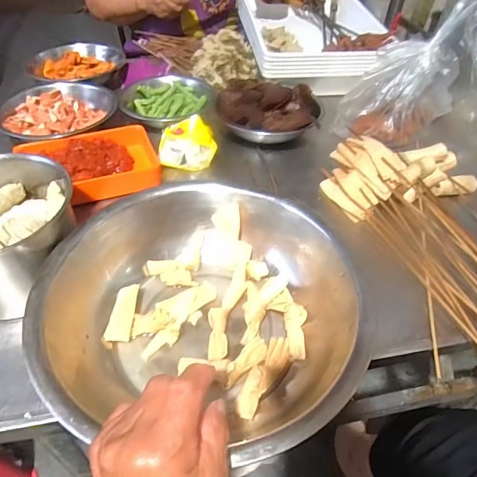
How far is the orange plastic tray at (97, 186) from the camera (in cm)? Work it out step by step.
Edge pixels: (13, 152), (144, 129)
Physical span: about 19.0 cm
Span in the image = sqrt((144 - 13)^2 + (152 - 129)^2) = 133 px
Focal length: about 400 px
Distance from the camera = focal length * physical span / span in the image = 400 * 19.0 / 133 = 57.1 cm
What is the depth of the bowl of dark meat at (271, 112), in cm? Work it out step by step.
Edge pixels: (216, 108), (321, 118)
Physical span: about 17.5 cm
Span in the image = sqrt((321 - 216)^2 + (118 - 108)^2) = 105 px
Distance from the camera = focal length * physical span / span in the image = 400 * 17.5 / 105 = 66.7 cm
